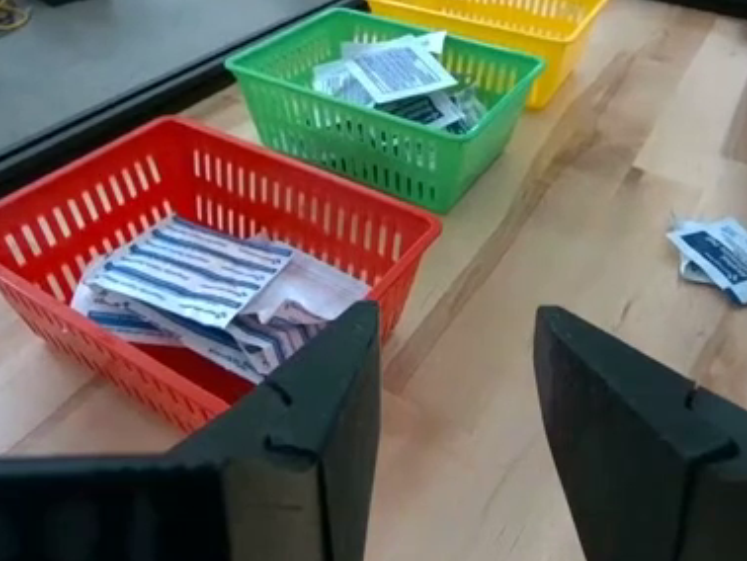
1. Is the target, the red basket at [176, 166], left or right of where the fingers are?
left
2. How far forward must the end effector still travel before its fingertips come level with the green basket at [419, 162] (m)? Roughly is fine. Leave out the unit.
0.22
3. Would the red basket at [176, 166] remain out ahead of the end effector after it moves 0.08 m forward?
yes
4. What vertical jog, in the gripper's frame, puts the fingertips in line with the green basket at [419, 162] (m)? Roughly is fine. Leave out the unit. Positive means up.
-0.03
